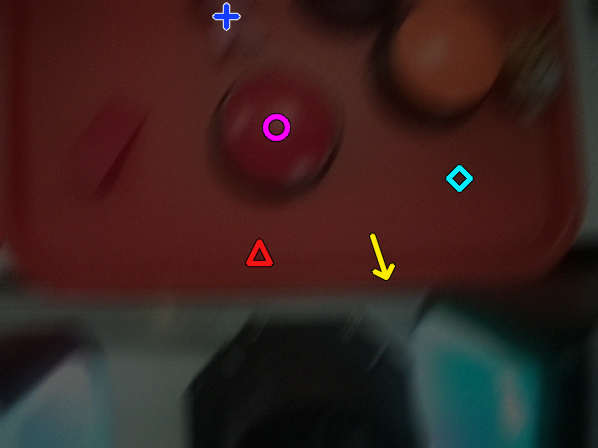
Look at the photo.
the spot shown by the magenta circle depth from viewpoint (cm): 26.7
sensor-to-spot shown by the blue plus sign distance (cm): 27.4
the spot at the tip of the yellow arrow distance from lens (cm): 28.5
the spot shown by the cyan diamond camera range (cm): 30.6
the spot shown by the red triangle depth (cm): 29.4
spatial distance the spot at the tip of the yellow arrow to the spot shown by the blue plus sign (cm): 20.7
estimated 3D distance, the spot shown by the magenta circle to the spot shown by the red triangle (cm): 8.7
